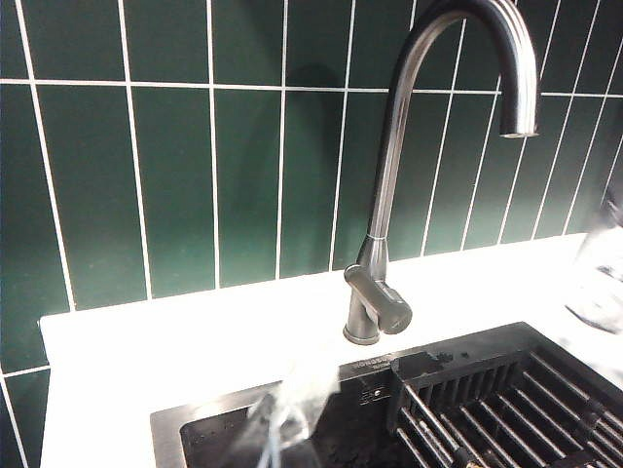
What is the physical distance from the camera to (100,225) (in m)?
0.46

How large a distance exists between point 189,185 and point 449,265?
0.41 m

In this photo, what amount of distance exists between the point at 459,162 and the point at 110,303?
48.5 cm

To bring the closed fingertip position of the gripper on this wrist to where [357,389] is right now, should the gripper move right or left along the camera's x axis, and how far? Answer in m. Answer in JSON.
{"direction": "right", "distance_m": 0.052}

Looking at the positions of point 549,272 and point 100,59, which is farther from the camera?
point 549,272

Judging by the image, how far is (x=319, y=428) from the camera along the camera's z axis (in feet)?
1.63

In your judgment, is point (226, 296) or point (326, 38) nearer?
point (326, 38)

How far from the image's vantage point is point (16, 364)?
473 millimetres

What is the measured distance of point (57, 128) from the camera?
40.6 cm

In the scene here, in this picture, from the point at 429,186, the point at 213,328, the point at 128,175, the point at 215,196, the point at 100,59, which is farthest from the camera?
the point at 429,186

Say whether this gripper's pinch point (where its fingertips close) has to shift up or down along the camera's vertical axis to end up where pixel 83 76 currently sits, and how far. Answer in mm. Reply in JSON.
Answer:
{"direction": "up", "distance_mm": 180}

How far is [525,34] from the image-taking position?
289 millimetres

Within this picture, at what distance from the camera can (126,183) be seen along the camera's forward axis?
450 millimetres

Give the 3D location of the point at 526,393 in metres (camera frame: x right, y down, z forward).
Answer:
(0.270, 0.207, 0.581)

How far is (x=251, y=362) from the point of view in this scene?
51.0cm

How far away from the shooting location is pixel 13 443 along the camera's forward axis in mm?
504

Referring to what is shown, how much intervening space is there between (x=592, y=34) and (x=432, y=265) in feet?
1.32

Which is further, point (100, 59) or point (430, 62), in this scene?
point (430, 62)

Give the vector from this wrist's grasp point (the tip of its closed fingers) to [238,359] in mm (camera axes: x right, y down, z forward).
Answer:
(-85, 106, 416)

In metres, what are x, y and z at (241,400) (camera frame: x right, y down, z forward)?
(-0.079, 0.167, 0.448)

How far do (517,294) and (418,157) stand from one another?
11.40 inches

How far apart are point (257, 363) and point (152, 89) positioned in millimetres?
312

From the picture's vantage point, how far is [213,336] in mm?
538

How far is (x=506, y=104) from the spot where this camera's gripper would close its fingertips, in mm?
265

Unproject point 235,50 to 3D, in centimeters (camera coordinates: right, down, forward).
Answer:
(-8.5, -18.5, 44.4)

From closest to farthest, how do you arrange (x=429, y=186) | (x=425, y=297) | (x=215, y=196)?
(x=215, y=196) < (x=429, y=186) < (x=425, y=297)

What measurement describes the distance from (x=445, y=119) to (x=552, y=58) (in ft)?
0.62
